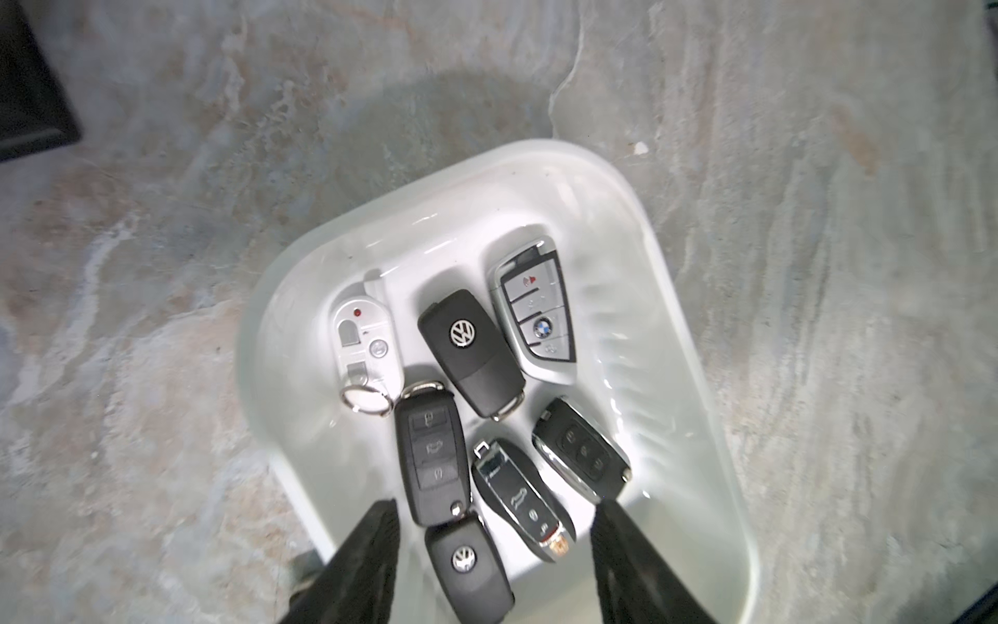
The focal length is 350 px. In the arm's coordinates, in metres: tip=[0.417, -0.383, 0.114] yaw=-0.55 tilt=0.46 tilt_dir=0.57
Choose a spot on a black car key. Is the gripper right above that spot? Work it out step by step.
Black car key: pixel (469, 347)
Where the gripper would land: (458, 413)
Offset right in the image ≈ 0.005 m
Offset up in the image ≈ 0.031 m
Image right, in the arm's axes = (cos(yaw), sin(yaw)) = (cos(-0.55), sin(-0.55)) = (0.853, -0.523)
Image up, in the arm's axes = (-sin(yaw), cos(yaw)) = (0.523, 0.853)
Move = offset right × image right + offset up × image up = 0.005 × (0.853, -0.523) + 0.031 × (0.523, 0.853) = (0.020, 0.024) m
Target = tip + move = (0.417, -0.383) + (0.020, 0.024) = (0.437, -0.359) m
Length of the move = √(0.020² + 0.024²) = 0.031 m
Lined up (within 0.02 m)? 0.031 ≥ 0.02, so no
